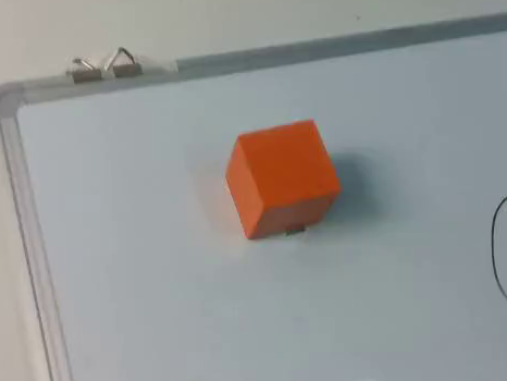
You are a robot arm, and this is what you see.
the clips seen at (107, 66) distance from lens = 46.5cm
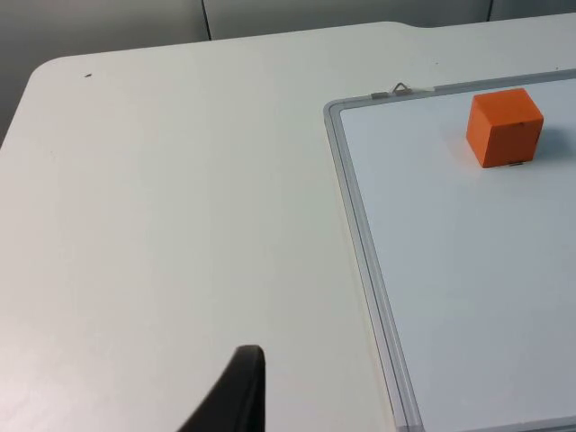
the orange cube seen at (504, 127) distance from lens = 49.9cm
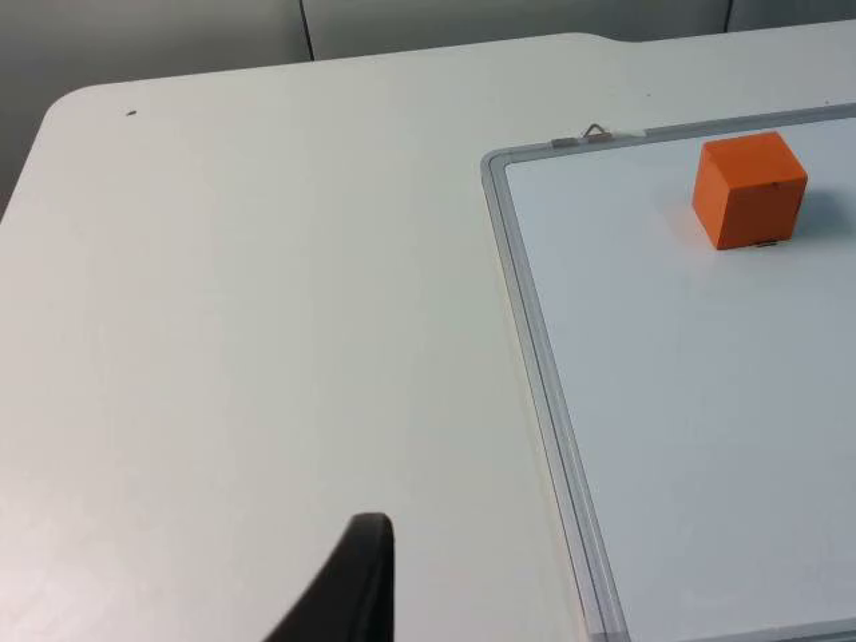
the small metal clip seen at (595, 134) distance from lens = 63.6cm
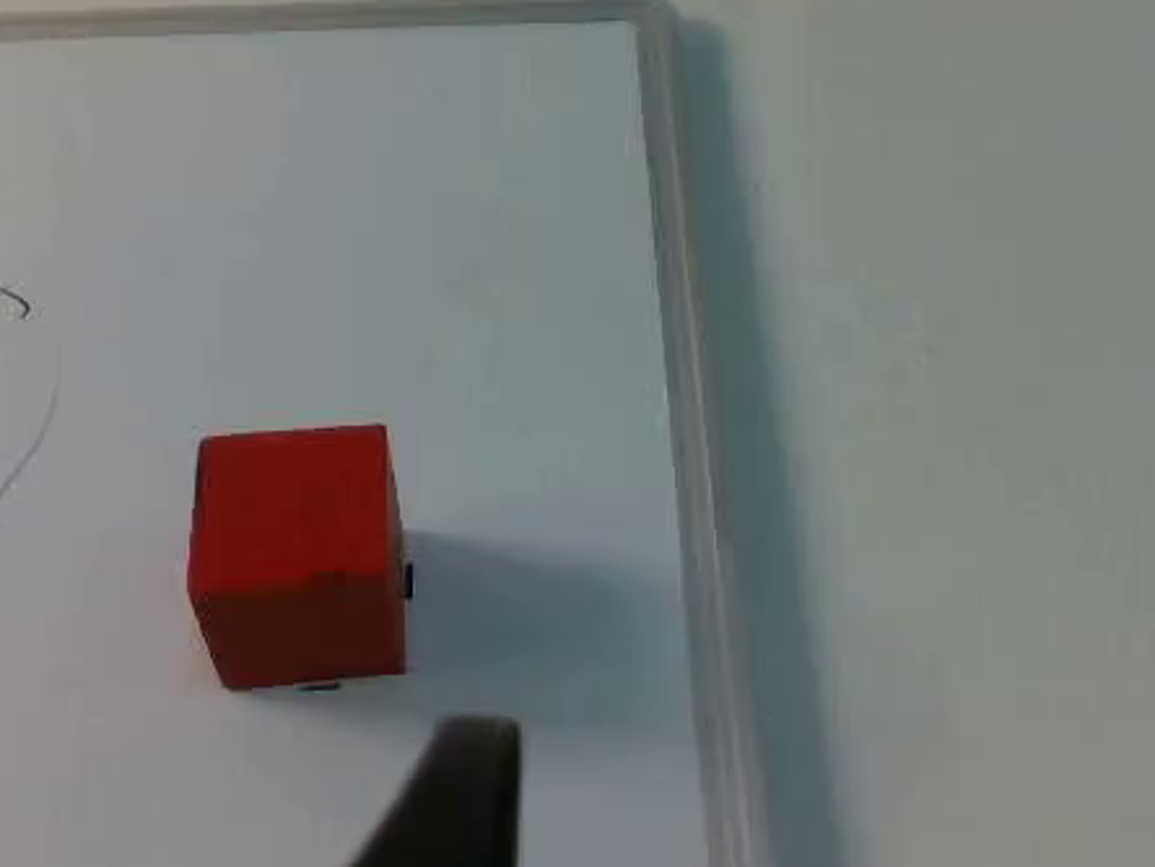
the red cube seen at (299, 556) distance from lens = 38.5cm
